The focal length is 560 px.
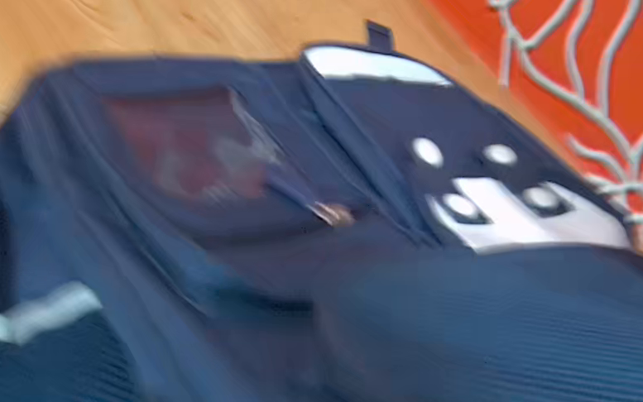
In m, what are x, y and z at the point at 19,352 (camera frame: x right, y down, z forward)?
(-0.117, 0.054, 0.194)

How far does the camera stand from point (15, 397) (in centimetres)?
18.6

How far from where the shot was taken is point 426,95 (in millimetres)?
397

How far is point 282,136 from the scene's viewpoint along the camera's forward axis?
33.9 cm

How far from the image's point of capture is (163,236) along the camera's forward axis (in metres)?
0.228

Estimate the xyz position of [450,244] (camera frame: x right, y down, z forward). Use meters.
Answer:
(0.067, 0.024, 0.315)

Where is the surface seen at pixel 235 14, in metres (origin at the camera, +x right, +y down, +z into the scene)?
(-0.075, -0.139, 0.476)

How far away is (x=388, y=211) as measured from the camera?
0.329m

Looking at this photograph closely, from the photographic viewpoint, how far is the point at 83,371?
19.5cm

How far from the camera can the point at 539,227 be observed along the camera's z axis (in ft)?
1.120

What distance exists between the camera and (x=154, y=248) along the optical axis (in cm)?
22.4

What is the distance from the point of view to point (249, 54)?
1.484 feet
